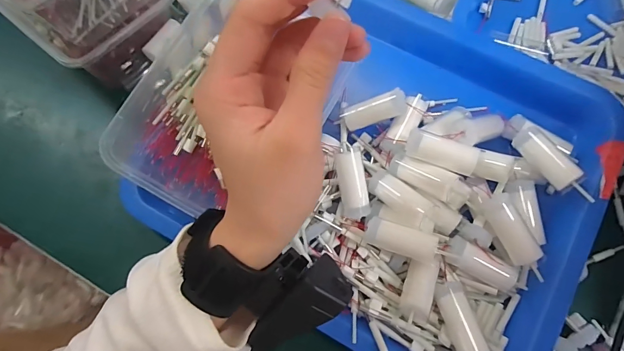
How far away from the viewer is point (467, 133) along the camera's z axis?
267mm

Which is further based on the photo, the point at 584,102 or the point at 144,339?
the point at 584,102

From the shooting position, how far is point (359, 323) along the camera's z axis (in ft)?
0.82

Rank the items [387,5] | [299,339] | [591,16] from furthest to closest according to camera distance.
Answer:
[591,16] > [387,5] > [299,339]

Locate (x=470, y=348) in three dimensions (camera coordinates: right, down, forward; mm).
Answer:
(100, 109, 231)

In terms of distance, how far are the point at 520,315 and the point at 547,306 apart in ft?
0.07

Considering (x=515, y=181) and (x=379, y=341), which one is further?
(x=515, y=181)

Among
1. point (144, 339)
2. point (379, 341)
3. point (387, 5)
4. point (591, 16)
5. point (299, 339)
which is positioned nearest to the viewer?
point (144, 339)

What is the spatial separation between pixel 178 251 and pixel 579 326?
280mm

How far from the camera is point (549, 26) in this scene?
345 mm

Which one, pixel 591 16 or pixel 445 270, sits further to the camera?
pixel 591 16

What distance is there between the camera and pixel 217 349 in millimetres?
197

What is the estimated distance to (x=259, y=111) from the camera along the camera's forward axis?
0.543ft

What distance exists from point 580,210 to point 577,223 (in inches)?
0.40

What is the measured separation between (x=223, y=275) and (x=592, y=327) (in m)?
0.26

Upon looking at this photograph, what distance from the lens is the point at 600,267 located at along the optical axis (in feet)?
0.99

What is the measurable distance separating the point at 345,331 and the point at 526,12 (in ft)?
1.09

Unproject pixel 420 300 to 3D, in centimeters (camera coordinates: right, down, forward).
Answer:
(7.3, 8.3, 24.5)

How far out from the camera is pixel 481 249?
0.866ft

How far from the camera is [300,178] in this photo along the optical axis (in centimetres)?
16.5

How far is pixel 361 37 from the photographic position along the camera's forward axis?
174 millimetres

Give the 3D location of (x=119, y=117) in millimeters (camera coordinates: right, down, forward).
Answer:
(-127, -39, 242)

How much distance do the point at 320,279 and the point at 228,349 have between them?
62mm
